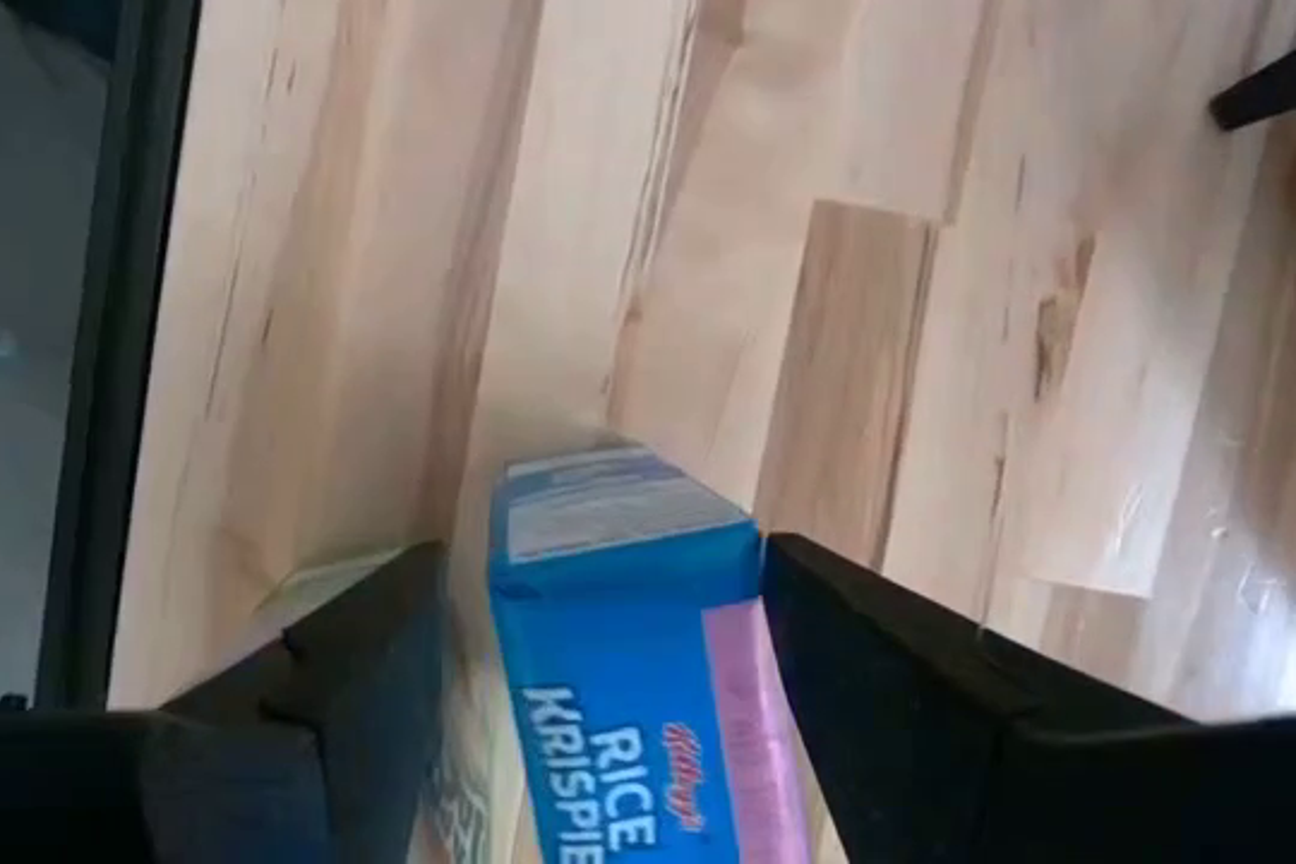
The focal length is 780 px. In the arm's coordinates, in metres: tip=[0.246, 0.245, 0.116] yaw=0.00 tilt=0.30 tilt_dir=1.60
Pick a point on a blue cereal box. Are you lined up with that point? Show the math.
Blue cereal box: pixel (620, 630)
Going straight down, the gripper lands at: (619, 563)
Offset right in the picture ≈ 0.000 m
Offset up in the picture ≈ -0.009 m
Picture right, in the arm's axes = (cos(yaw), sin(yaw)) = (cos(0.00), sin(0.00)) = (1.000, 0.000)
Picture up, in the arm's axes = (-sin(yaw), cos(yaw)) = (0.000, 1.000)
Move = offset right × picture right + offset up × picture up = 0.000 × (1.000, 0.000) + (-0.009) × (0.000, 1.000) = (0.000, -0.009) m
Goal = tip + move = (0.246, 0.245) + (0.000, -0.009) = (0.246, 0.236) m
Length of the move = √(0.000² + (-0.009)²) = 0.009 m
Lined up (within 0.02 m)? 0.009 < 0.02, so yes
